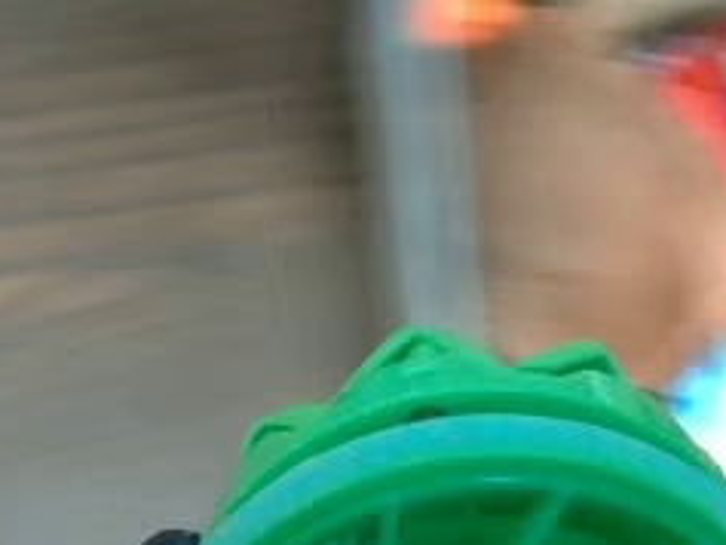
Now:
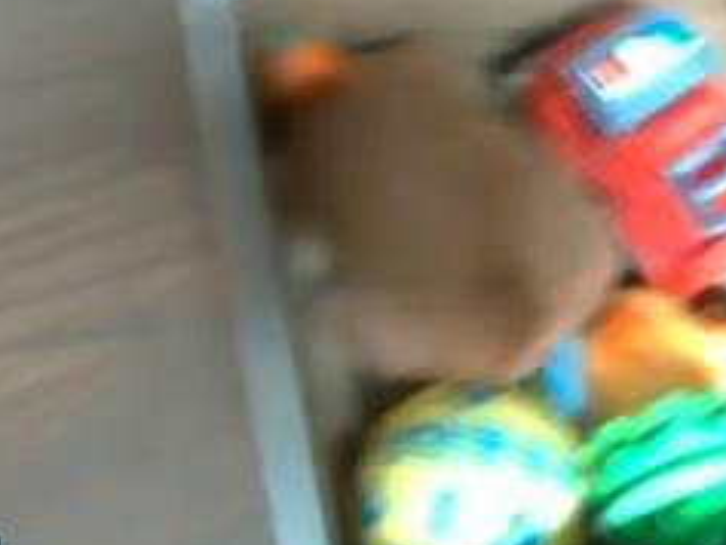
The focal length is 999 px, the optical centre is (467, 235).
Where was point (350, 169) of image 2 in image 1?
[518, 139]
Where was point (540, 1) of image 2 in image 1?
out of view
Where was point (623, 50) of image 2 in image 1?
out of view
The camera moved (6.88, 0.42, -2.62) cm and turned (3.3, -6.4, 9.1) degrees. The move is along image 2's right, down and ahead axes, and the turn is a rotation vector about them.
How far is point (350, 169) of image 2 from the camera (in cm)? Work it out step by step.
Match in image 1: (518, 139)
Lens distortion: small
With the camera's turn undone = (518, 139) rotated by (-3.3, 6.4, -9.1) degrees = (619, 180)
Parallax in x = 619 - 350 = 269 px
Pixels from centre = 619 - 467 = 152 px
Depth = (focal length * move right - pixels from centre * move ahead) / parallax = (999 * 6.88 - 152 * (-2.62)) / 269 = (6873.12 - (-398.24)) / 269 = 7271.36 / 269 = 27.0 cm
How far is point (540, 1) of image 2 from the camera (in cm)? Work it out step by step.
Match in image 1: out of view, so can't triangulate
Estimated depth ≈ 32.2 cm
